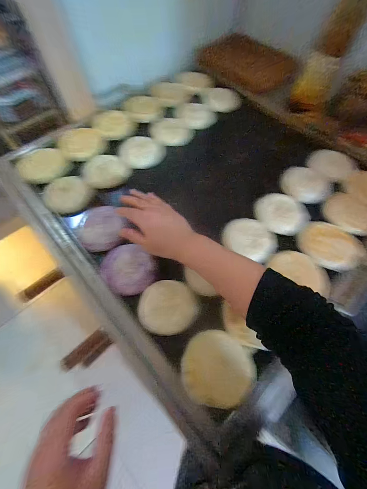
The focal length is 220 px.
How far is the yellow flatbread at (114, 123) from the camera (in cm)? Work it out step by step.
Edge pixels: (91, 125), (137, 125)
Actual size ≈ 12.9 cm
Size in the image = 137 − 91 = 46 px
Distance = focal length × actual size ÷ size in the image = 220 × 12.9 ÷ 46 = 61.7 cm
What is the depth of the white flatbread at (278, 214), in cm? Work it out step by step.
Edge pixels: (254, 214), (309, 214)
Actual size ≈ 12.1 cm
Size in the image = 309 − 254 = 55 px
Distance = focal length × actual size ÷ size in the image = 220 × 12.1 ÷ 55 = 48.4 cm
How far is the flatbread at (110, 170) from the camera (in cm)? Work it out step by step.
Edge pixels: (81, 172), (132, 172)
Actual size ≈ 12.8 cm
Size in the image = 132 − 81 = 51 px
Distance = focal length × actual size ÷ size in the image = 220 × 12.8 ÷ 51 = 55.2 cm
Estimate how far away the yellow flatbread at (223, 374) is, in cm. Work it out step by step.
Edge pixels: (218, 330), (218, 408)
Actual size ≈ 13.1 cm
Size in the image = 408 − 330 = 78 px
Distance = focal length × actual size ÷ size in the image = 220 × 13.1 ÷ 78 = 36.9 cm
